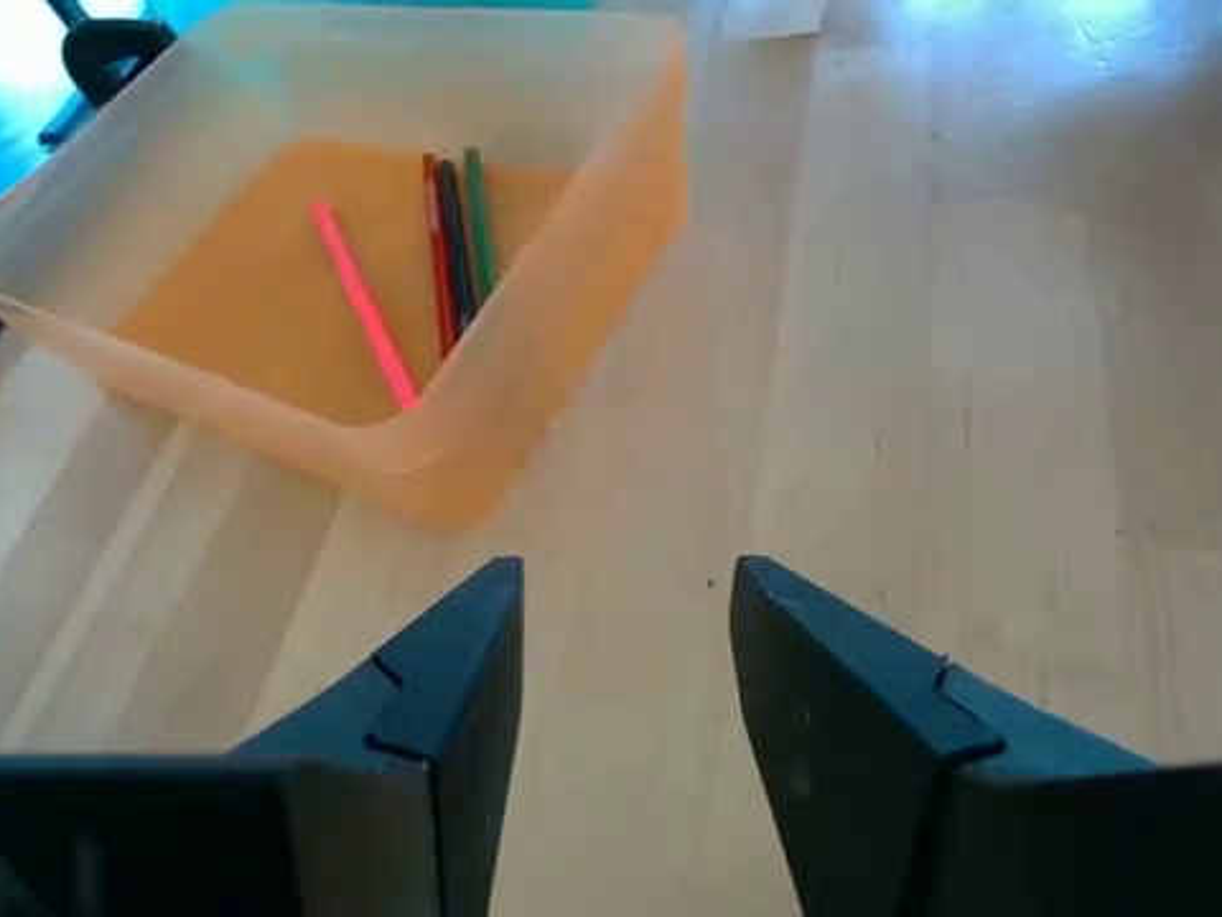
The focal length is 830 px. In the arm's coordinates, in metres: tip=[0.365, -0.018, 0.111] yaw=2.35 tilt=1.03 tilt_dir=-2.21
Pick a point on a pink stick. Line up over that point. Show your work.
Pink stick: at (388, 360)
Spot straight below the gripper: (708, 838)
Offset right in the image ≈ -0.102 m
Offset up in the image ≈ 0.176 m
Image right, in the arm's axes = (cos(yaw), sin(yaw)) = (cos(2.35), sin(2.35)) = (-0.703, 0.711)
Image up, in the arm's axes = (-sin(yaw), cos(yaw)) = (-0.711, -0.703)
Move = offset right * image right + offset up * image up = -0.102 * (-0.703, 0.711) + 0.176 * (-0.711, -0.703) = (-0.053, -0.196) m
Target = tip + move = (0.365, -0.018) + (-0.053, -0.196) = (0.312, -0.214) m
Distance to move = sqrt((-0.053)^2 + (-0.196)^2) = 0.203 m
Already lined up (within 0.02 m)? 0.203 >= 0.02, so no
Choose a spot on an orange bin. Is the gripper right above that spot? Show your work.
Orange bin: at (146, 258)
Spot straight below the gripper: (708, 838)
Offset right in the image ≈ -0.235 m
Offset up in the image ≈ 0.267 m
Image right, in the arm's axes = (cos(yaw), sin(yaw)) = (cos(2.35), sin(2.35)) = (-0.703, 0.711)
Image up, in the arm's axes = (-sin(yaw), cos(yaw)) = (-0.711, -0.703)
Move = offset right * image right + offset up * image up = -0.235 * (-0.703, 0.711) + 0.267 * (-0.711, -0.703) = (-0.025, -0.355) m
Target = tip + move = (0.365, -0.018) + (-0.025, -0.355) = (0.340, -0.373) m
Distance to move = sqrt((-0.025)^2 + (-0.355)^2) = 0.356 m
Lined up (within 0.02 m)? 0.356 >= 0.02, so no
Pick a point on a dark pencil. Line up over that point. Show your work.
Dark pencil: at (446, 166)
Spot straight below the gripper: (708, 838)
Offset right in the image ≈ -0.085 m
Offset up in the image ≈ 0.287 m
Image right, in the arm's axes = (cos(yaw), sin(yaw)) = (cos(2.35), sin(2.35)) = (-0.703, 0.711)
Image up, in the arm's axes = (-sin(yaw), cos(yaw)) = (-0.711, -0.703)
Move = offset right * image right + offset up * image up = -0.085 * (-0.703, 0.711) + 0.287 * (-0.711, -0.703) = (-0.144, -0.262) m
Target = tip + move = (0.365, -0.018) + (-0.144, -0.262) = (0.221, -0.280) m
Distance to move = sqrt((-0.144)^2 + (-0.262)^2) = 0.299 m
Already lined up (within 0.02 m)? 0.299 >= 0.02, so no
